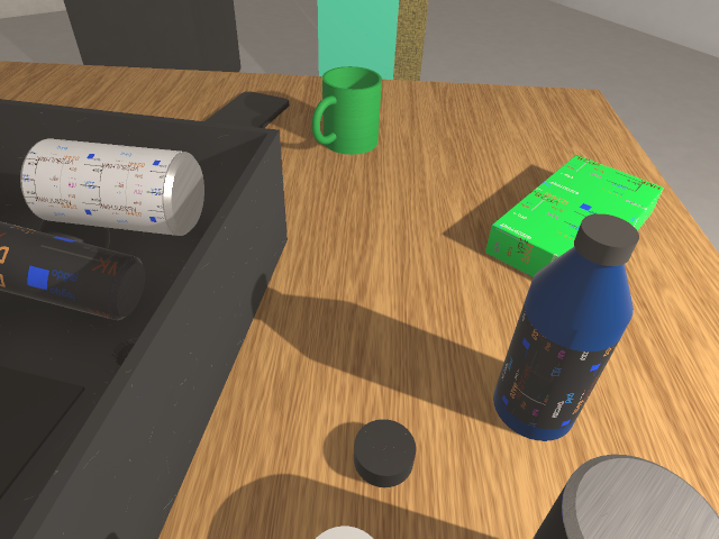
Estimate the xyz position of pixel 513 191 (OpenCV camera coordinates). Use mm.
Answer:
(178, -90, 613)

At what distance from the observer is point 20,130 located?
48.8cm

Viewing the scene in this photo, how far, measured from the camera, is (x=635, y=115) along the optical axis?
7.331 ft

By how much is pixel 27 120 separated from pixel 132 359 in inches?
13.22

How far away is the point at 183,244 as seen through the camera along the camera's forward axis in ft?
1.697

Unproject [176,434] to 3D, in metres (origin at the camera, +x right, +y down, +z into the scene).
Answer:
(-0.111, 0.100, 0.323)

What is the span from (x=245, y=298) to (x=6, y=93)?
60.1 cm

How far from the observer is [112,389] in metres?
0.252

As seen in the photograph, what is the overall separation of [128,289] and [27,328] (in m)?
0.093

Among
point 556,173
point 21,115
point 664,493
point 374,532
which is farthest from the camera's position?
point 556,173

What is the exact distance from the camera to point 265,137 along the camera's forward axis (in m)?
0.442

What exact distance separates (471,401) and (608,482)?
17.4 cm

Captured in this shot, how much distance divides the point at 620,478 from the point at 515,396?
5.37 inches

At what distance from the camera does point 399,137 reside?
70.1cm

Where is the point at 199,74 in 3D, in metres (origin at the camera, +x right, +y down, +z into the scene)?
(-0.251, -0.306, 0.834)

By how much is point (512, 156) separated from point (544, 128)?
101 mm

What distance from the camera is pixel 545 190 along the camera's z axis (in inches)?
21.69

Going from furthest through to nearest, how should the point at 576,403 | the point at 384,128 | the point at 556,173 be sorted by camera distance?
the point at 384,128, the point at 556,173, the point at 576,403

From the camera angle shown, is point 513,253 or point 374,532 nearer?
point 374,532

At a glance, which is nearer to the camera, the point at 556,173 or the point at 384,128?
the point at 556,173

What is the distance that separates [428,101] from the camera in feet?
2.584

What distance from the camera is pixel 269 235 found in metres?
0.464
